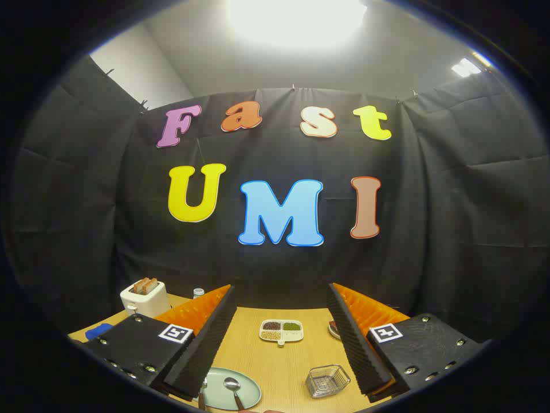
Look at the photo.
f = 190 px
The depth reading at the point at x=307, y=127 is 565 mm.
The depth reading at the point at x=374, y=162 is 534 mm.
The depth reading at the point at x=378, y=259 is 502 mm.
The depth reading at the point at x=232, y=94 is 606 mm.
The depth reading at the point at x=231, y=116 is 594 mm.
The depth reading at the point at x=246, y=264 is 538 mm.
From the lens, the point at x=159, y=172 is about 603 mm away.
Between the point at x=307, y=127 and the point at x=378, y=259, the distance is 539 mm.
